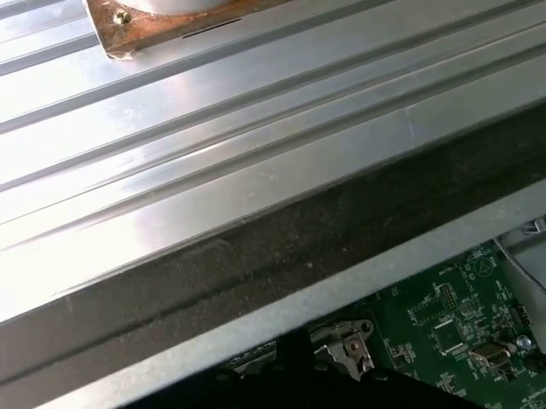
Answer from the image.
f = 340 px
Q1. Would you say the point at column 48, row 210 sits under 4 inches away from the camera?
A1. no

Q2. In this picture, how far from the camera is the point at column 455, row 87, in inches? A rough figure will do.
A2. 10 inches from the camera.

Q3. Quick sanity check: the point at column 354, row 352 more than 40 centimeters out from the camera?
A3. no

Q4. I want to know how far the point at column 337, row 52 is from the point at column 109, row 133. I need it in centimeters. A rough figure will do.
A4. Best guess: 17 centimeters.

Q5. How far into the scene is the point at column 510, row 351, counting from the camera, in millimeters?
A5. About 192 millimeters.

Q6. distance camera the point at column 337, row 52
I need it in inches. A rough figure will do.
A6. The camera is 10 inches from the point at column 337, row 52.

